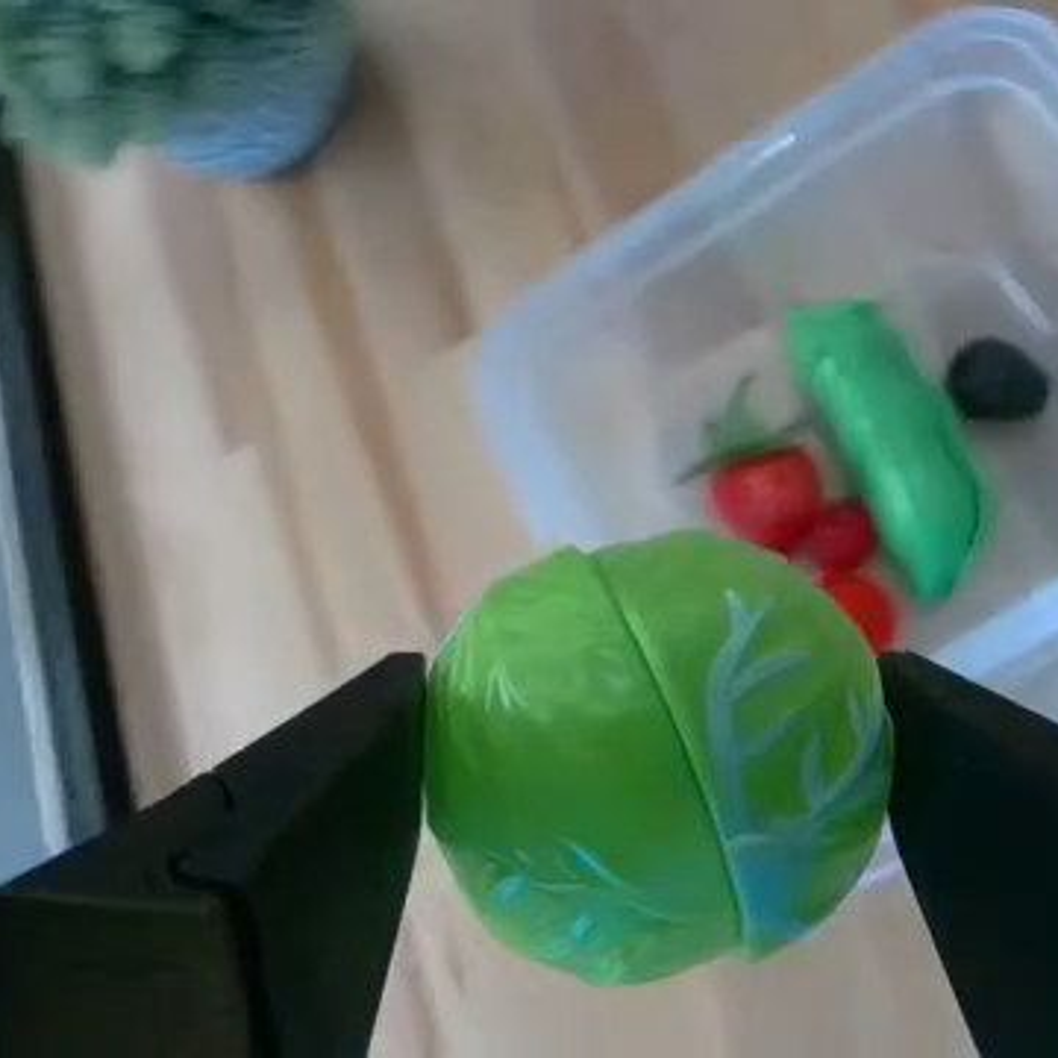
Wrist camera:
1. Compute the real length of the long green pod.
A. 117mm
B. 82mm
C. 57mm
D. 167mm
B
2. Edge to edge, how wide is the dark berry at 997,380?
A. 26mm
B. 50mm
C. 14mm
A
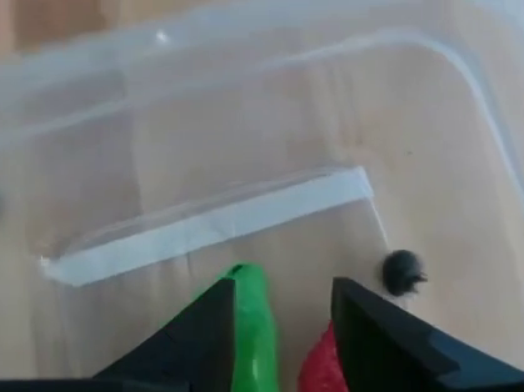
3. Edge to edge, how wide is the small dark berry at 402,275?
15mm.
